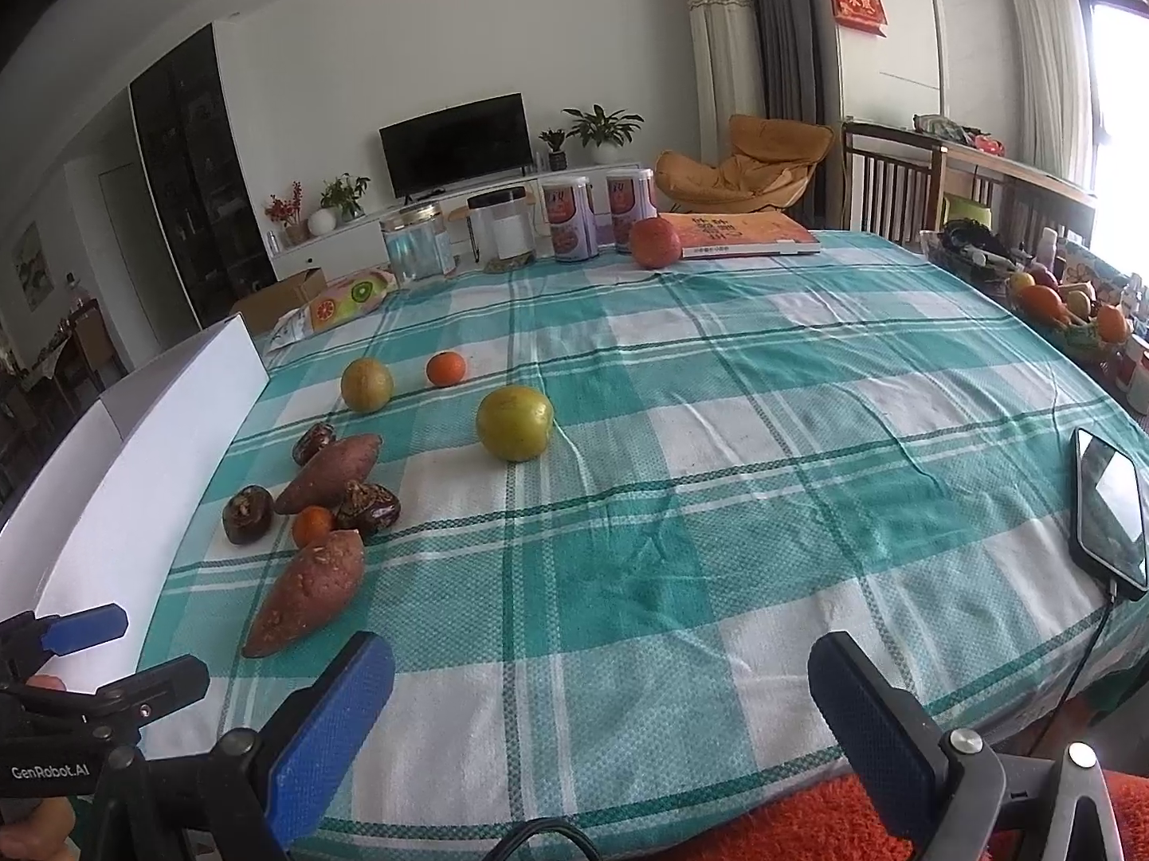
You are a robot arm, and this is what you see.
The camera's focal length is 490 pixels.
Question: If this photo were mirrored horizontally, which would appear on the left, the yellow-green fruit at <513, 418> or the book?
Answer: The book

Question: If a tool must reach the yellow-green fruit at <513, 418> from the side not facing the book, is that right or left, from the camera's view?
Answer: Left

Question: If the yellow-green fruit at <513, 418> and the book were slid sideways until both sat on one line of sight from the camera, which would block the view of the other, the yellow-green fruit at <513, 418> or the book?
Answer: The yellow-green fruit

